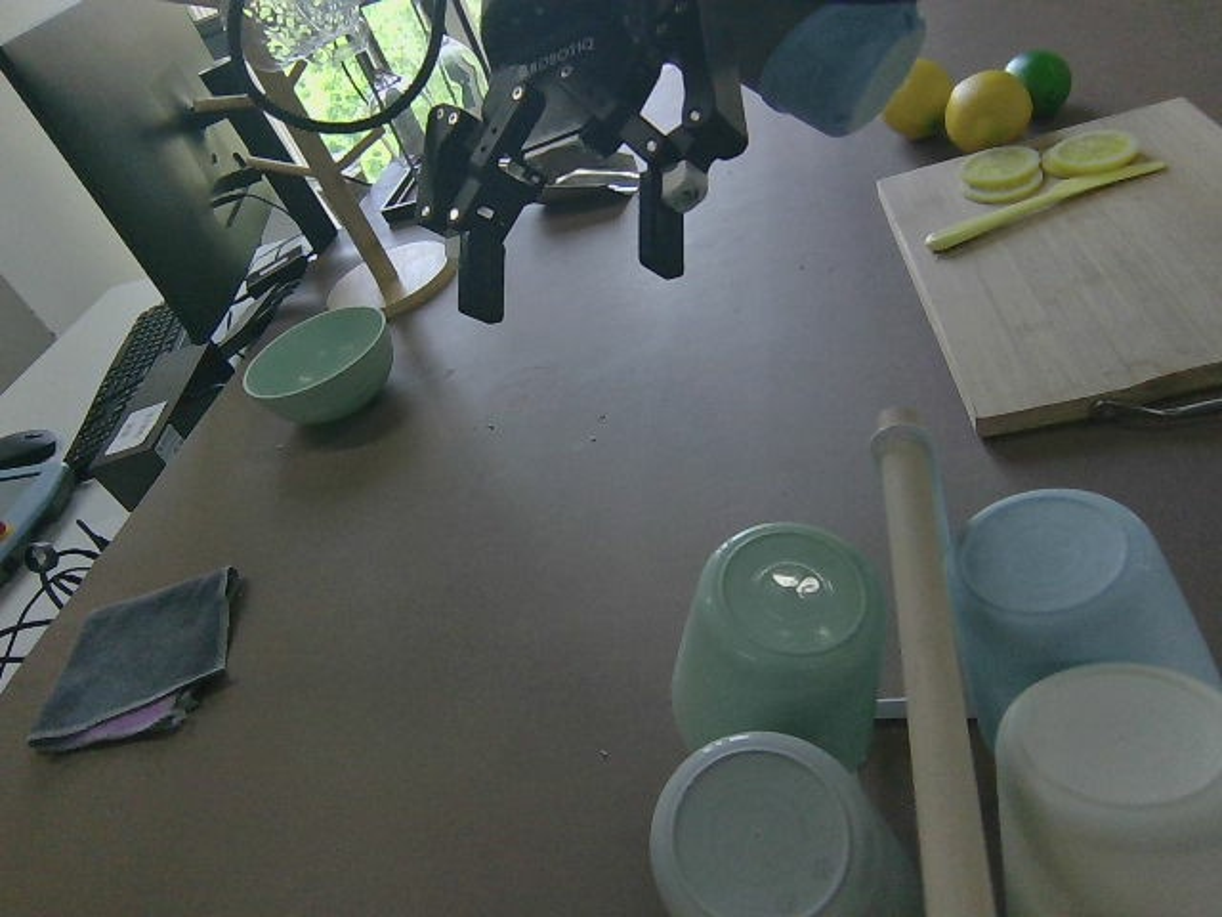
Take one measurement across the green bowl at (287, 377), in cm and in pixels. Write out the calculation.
True span ≈ 12.8 cm
Edges: (252, 397), (390, 342)
Span in pixels = √((390 − 252)² + (397 − 342)²) = 149 px
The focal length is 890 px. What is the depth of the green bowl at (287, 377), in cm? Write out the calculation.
Depth = focal length × true span / span in pixels = 890 × 12.8 / 149 = 76.5 cm
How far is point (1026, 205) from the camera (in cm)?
62.9
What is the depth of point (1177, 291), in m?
0.524
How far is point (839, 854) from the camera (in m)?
0.209
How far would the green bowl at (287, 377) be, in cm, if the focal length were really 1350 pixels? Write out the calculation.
Depth = focal length × true span / span in pixels = 1350 × 12.8 / 149 = 116.0 cm
